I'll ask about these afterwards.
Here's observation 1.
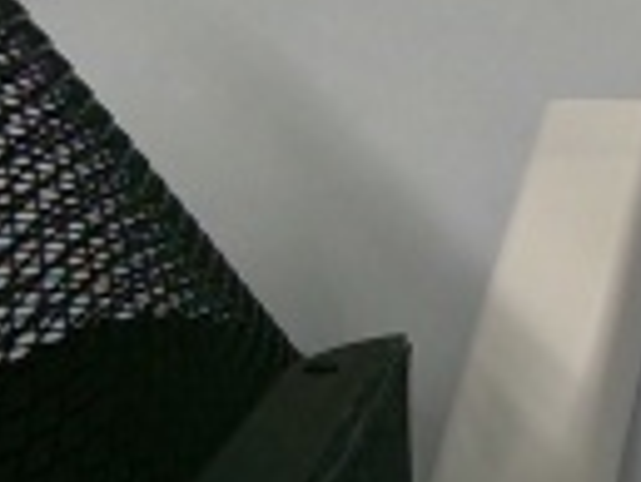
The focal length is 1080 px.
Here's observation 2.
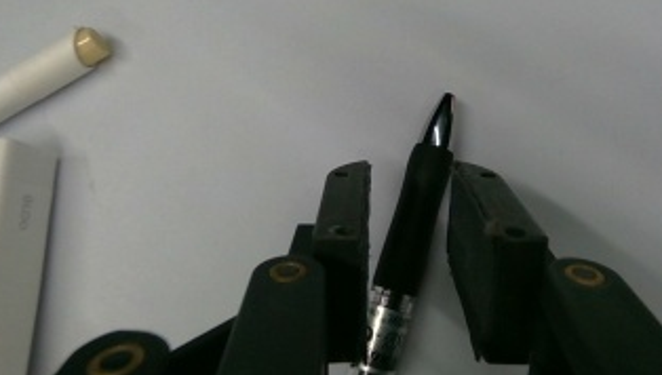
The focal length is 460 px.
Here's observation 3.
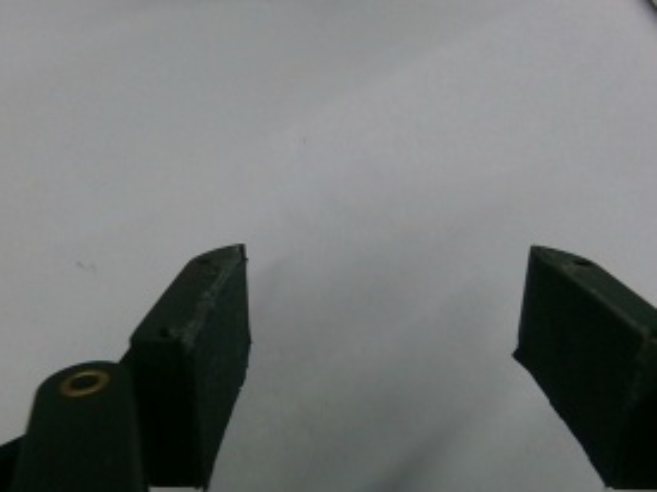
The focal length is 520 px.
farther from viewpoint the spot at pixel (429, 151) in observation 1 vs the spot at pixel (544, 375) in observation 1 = spot at pixel (429, 151) in observation 1
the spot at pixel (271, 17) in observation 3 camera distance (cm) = 20.3
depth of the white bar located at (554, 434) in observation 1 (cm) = 12.3
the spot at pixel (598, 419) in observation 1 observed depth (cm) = 12.7
